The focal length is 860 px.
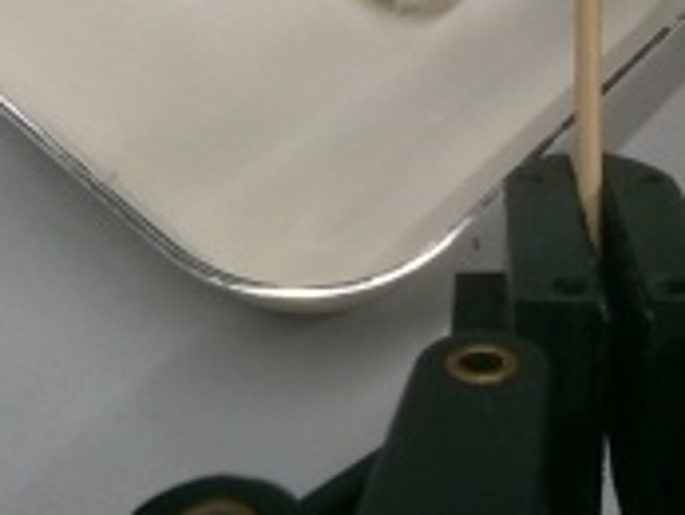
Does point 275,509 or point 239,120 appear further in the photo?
point 239,120

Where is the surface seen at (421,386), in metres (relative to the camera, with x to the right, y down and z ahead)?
(0.006, 0.010, 0.069)

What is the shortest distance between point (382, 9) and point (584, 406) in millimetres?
134

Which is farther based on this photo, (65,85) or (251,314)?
(65,85)

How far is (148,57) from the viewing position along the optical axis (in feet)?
0.597

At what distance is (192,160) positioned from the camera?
168 mm

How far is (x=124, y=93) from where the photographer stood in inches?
6.96

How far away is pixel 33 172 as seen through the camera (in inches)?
6.62

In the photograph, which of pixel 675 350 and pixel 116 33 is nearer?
pixel 675 350

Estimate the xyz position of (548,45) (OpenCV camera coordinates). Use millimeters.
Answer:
(46, -48, 186)

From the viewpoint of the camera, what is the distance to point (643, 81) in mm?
184

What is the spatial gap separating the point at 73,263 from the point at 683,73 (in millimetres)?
134

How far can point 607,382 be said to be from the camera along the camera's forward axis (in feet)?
0.268

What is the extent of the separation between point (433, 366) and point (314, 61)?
0.402ft

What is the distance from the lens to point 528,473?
5.8 centimetres

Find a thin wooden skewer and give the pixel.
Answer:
(584, 17)

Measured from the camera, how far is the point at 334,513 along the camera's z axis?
0.067m

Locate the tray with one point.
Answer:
[243, 279]

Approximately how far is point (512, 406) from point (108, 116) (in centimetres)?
12.8
